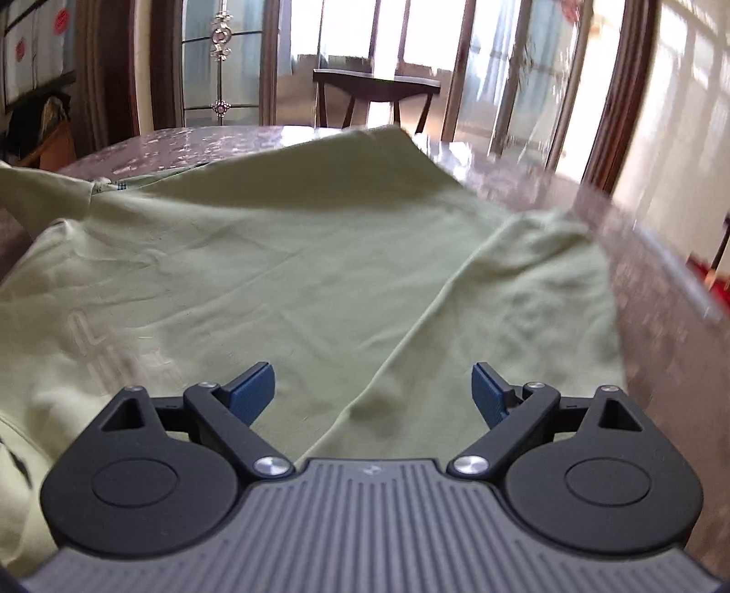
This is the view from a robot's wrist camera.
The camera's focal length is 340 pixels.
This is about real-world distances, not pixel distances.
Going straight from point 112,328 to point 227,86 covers 2626 millimetres.
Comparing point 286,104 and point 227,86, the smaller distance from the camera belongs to point 227,86.
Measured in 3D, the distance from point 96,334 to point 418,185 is 396 millimetres.
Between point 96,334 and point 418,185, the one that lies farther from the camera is point 418,185.
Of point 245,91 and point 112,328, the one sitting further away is point 245,91.
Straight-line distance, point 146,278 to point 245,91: 2504 millimetres.
